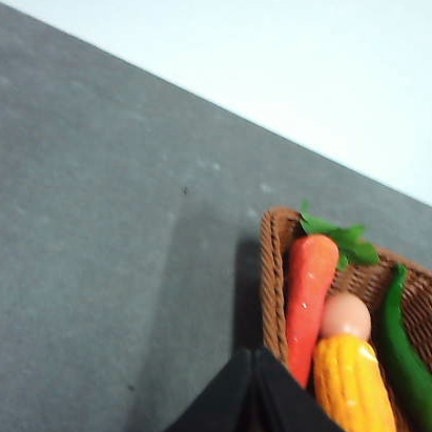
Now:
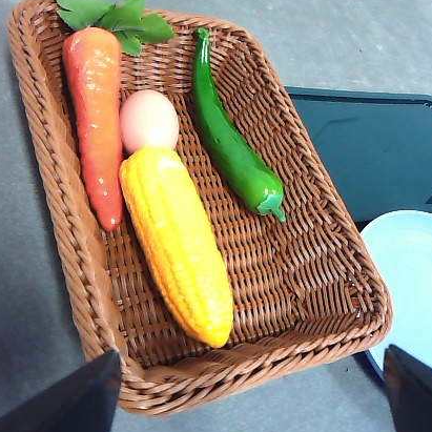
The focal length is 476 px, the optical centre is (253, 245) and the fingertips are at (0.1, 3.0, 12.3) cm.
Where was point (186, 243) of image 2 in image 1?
[375, 431]
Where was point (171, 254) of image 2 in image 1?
out of view
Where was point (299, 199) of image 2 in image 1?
out of view
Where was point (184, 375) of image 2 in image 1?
out of view
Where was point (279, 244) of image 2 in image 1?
out of view
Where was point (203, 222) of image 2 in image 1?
[390, 418]
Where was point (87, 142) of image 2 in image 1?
[295, 316]
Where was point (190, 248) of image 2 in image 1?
out of view
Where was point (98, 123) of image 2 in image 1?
[307, 304]
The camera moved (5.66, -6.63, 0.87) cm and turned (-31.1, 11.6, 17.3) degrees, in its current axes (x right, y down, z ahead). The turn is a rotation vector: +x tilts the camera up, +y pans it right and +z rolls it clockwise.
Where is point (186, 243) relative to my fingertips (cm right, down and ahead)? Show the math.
Match in image 1: (375, 431)
Lens distortion: small
Corrected for the turn = (375, 431) rotated by (31.1, -11.6, -17.3) degrees = (280, 137)
Shift in y = 137 - 243 = -106 px
Pixels from centre = 137 - 245 = -108 px
Depth = (focal length * move down - pixels from centre * move ahead) / shift = (476 * (-6.63) - (-108) * 0.87) / (-106) = (-3155.88 - (-93.96)) / (-106) = -3061.92 / (-106) = 28.9 cm
Right of the camera = (x - centre x) * depth / focal length = (186 - 253) * 28.9 / 476 = -4.1 cm
Down from the camera = (y - centre y) * depth / focal length = (243 - 245) * 28.9 / 476 = -0.1 cm
From the fingertips = (right, down, depth) - fingertips = (-4.1, -0.1, 28.9) - (0.1, 3.0, 12.3) = (-4.2, -3.1, 16.6) cm
Between the fingers? no
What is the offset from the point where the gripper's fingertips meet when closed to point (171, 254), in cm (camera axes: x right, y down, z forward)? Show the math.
Match in image 1: out of view, so can't triangulate
Depth ~ 28.6 cm
Right of the camera = (x - centre x) * depth / focal length = (171 - 253) * 28.6 / 476 = -4.9 cm
Down from the camera = (y - centre y) * depth / focal length = (254 - 245) * 28.6 / 476 = 0.5 cm
From the fingertips = (right, down, depth) - fingertips = (-4.9, 0.5, 28.6) - (0.1, 3.0, 12.3) = (-5.0, -2.5, 16.3) cm
Between the fingers? no
